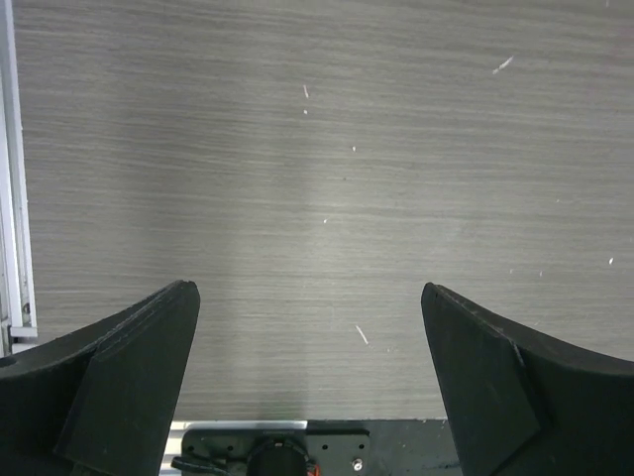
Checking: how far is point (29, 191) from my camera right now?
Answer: 343 mm.
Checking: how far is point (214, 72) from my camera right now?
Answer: 338 mm.
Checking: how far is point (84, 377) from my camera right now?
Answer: 75 mm.
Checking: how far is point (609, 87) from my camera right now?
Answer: 376 mm.
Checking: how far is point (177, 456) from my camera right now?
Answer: 408 mm.
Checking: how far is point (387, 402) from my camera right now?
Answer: 423 mm.
